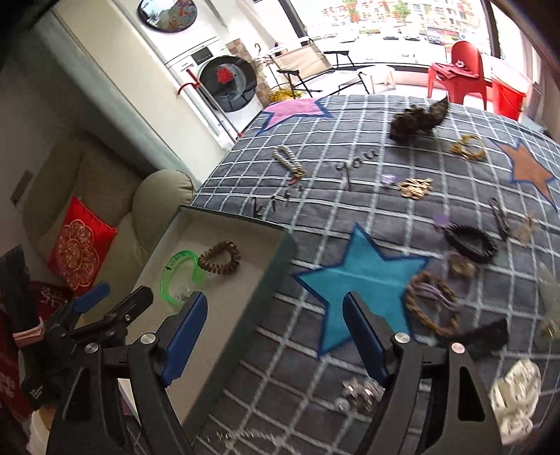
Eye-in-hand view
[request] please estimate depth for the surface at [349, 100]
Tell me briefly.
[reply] Roughly 35.7 cm from the viewpoint.
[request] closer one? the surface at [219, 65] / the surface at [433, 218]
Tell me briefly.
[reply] Going with the surface at [433, 218].
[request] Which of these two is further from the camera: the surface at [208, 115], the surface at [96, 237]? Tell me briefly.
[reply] The surface at [208, 115] is the more distant one.
